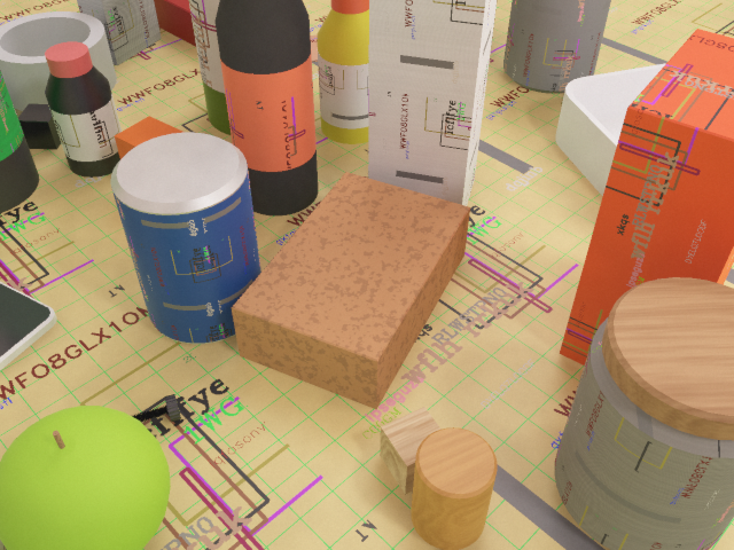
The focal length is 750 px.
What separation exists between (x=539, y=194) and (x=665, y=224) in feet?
0.71

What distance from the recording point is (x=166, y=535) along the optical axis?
1.210 feet

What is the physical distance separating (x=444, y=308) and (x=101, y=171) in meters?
0.29

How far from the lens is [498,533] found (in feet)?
1.22

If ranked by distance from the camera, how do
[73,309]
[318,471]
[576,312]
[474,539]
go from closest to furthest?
[474,539] < [318,471] < [576,312] < [73,309]

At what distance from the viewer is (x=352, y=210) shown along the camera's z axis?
0.49 meters

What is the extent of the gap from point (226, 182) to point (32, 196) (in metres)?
0.25

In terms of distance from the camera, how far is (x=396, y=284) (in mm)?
435

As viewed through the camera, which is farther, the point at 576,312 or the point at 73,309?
the point at 73,309

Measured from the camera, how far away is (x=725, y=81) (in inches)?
13.85

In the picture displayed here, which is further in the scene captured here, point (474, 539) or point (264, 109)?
point (264, 109)

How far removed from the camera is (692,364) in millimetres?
299

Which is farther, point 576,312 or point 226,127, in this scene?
point 226,127

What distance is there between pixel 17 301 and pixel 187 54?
351 mm

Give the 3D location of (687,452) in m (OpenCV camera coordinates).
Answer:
(0.126, 0.070, 0.293)

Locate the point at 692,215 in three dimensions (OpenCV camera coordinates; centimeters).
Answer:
(15.2, -2.8, 34.8)

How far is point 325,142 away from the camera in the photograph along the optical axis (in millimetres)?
620

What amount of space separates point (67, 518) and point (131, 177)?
17.9 centimetres

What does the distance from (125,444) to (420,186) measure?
10.66 inches

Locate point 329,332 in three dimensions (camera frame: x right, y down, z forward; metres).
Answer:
(-0.020, 0.032, 0.408)

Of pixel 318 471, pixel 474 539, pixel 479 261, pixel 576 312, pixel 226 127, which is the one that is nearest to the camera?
pixel 474 539

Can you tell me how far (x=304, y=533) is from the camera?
0.37m

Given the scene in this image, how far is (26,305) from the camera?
472 mm
